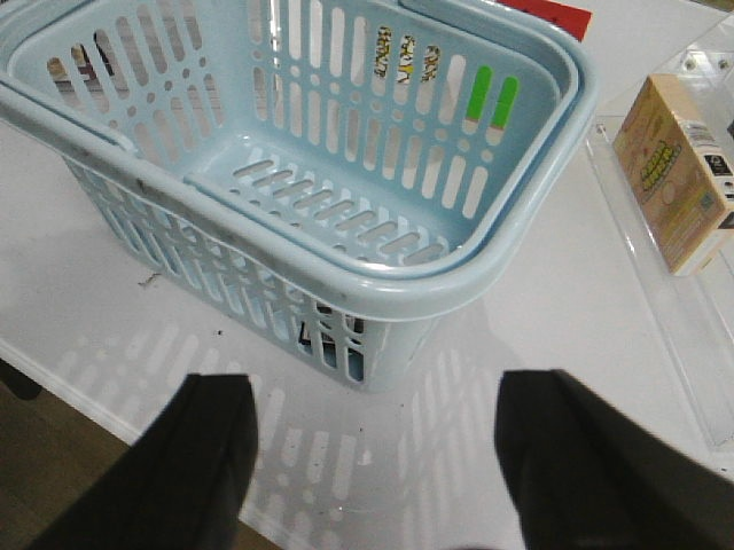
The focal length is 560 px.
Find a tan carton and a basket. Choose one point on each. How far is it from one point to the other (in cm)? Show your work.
Tan carton: pixel (677, 169), depth ≈ 44.9 cm
Basket: pixel (335, 169), depth ≈ 50.3 cm
Difference in the image plane ≈ 27.2 cm
Depth difference = 50.3 - 44.9 = 5.4 cm
Distance = sqrt(difference in the image plane^2 + depth difference^2) = sqrt(27.2^2 + 5.4^2) = 27.7 cm
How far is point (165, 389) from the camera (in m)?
0.39
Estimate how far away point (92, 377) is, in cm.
39.3
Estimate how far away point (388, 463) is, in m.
0.37
